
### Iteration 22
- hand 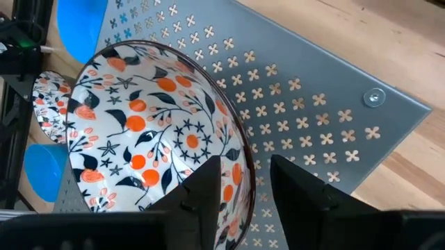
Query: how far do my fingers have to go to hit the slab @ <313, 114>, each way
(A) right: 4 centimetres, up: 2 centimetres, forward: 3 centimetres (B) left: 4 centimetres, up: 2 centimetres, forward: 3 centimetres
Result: A

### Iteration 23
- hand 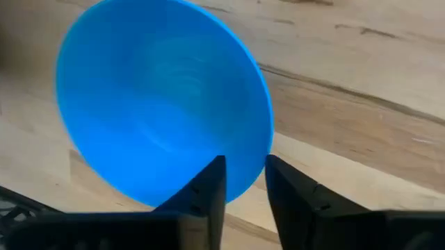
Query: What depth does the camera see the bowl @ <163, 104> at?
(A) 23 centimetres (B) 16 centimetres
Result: B
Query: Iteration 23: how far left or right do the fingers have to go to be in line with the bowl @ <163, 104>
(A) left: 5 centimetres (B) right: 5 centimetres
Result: A
